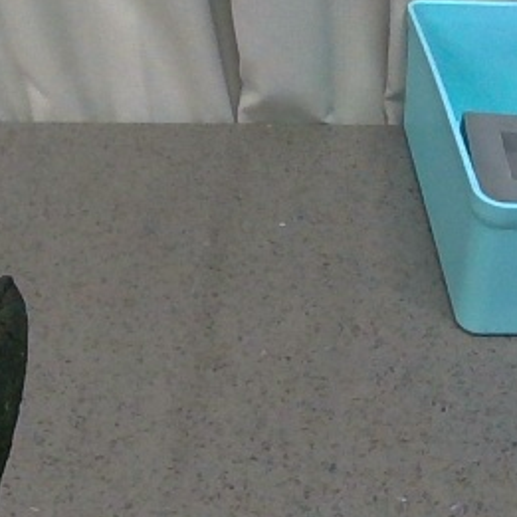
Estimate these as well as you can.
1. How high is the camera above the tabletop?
The camera is at 33.3 centimetres.
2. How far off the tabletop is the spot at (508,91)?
Its height is 3.4 centimetres.
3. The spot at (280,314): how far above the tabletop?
It's 0.0 centimetres up.
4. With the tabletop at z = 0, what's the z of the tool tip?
The tips are 26.2 centimetres up.
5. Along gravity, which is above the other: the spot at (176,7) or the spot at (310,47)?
It's the spot at (176,7).
